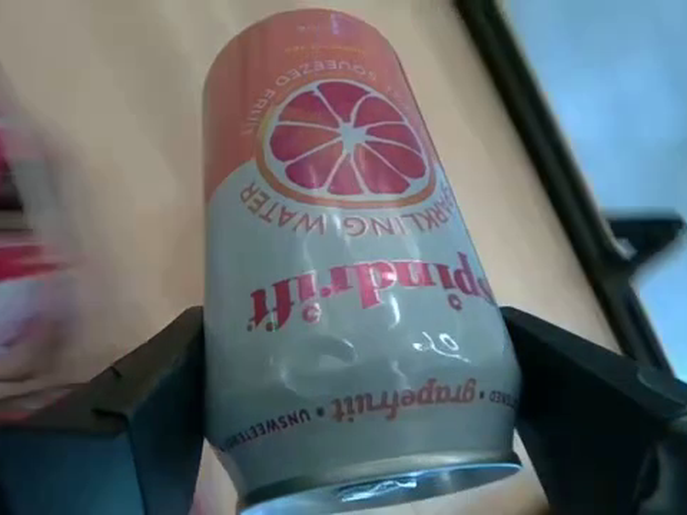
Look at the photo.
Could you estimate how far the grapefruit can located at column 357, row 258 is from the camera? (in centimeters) 8.4cm
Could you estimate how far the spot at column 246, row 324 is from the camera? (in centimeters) 8.2cm
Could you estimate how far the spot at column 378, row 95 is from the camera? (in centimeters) 10.7cm
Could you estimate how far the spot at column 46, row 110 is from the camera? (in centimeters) 31.0cm
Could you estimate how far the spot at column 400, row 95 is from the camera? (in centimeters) 11.3cm
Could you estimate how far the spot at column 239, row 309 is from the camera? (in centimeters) 8.4cm
